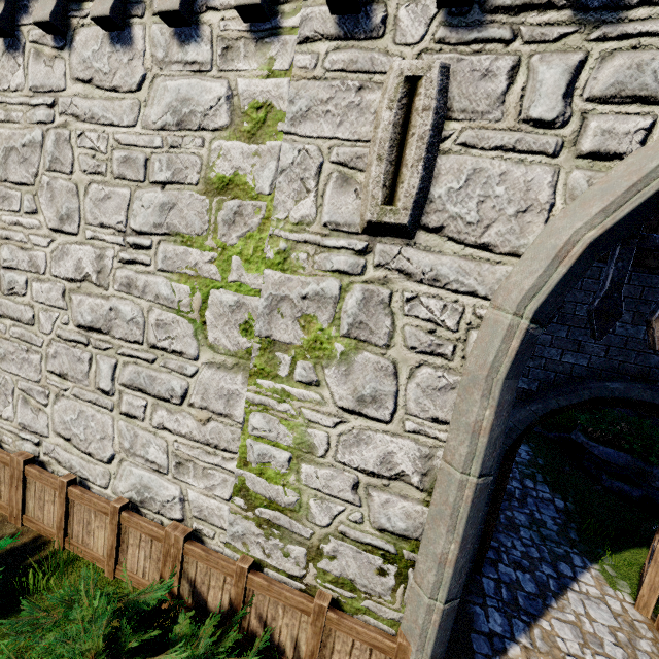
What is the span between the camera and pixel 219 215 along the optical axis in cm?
384

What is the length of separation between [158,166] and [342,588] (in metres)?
5.45

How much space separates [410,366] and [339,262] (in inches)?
50.6

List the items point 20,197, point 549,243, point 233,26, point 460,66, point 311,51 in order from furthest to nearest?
point 20,197 > point 233,26 > point 311,51 > point 460,66 > point 549,243

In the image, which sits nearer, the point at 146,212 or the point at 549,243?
the point at 549,243

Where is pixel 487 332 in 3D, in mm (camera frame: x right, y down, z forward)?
(1403, 23, 2924)

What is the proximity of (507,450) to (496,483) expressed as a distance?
0.61m

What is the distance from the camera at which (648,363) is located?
4754mm

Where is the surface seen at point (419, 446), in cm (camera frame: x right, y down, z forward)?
(91, 118, 334)

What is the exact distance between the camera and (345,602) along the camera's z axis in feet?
12.4

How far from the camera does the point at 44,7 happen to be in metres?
4.15

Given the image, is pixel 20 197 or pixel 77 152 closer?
pixel 77 152

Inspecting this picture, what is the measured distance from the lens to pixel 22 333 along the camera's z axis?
5105 mm

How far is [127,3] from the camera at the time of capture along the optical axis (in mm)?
3967

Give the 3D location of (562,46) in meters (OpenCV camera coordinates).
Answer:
(1.90, -2.30, 2.68)

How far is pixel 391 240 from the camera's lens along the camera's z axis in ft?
10.6

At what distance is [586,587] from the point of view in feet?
19.6

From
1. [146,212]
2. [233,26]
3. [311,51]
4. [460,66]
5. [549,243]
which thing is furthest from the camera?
[146,212]

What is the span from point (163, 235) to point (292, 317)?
2.03m

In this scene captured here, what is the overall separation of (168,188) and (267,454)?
3.43 m

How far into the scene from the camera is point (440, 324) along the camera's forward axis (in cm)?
317

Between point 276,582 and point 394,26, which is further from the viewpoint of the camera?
point 276,582

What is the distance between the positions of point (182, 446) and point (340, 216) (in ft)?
11.5
